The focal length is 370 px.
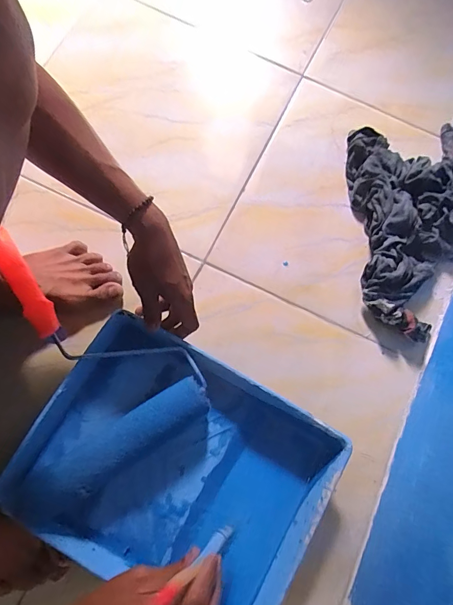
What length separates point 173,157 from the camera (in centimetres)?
65.4

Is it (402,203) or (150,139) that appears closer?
(402,203)

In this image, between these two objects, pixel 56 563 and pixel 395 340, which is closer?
pixel 56 563

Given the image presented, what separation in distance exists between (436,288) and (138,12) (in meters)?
0.971

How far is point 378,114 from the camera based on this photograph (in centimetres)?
65.9

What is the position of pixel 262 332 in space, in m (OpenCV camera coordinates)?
(0.054, 0.048, 0.557)

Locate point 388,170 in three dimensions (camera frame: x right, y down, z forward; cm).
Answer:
(25.1, -19.9, 59.1)

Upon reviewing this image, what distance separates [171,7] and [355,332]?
908mm

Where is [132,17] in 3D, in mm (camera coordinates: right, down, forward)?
(-231, -695, 1011)

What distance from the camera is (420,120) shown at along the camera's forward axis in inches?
26.08

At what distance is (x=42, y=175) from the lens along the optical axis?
0.594 metres

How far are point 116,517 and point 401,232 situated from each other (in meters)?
0.556

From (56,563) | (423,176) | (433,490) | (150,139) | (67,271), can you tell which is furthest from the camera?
(150,139)

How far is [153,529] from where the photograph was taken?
1.432 ft

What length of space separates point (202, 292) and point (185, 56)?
30.73 inches

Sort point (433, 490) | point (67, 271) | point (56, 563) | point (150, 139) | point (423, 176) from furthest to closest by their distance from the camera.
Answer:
point (150, 139) → point (423, 176) → point (67, 271) → point (56, 563) → point (433, 490)

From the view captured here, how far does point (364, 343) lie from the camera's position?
1.803 feet

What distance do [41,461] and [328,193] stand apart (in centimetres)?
56.9

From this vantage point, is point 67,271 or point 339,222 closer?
point 67,271

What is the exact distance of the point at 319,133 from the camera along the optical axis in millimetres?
664

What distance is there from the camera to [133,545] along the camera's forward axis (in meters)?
0.426

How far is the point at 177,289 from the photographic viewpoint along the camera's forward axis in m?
0.437

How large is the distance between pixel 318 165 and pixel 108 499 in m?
0.594
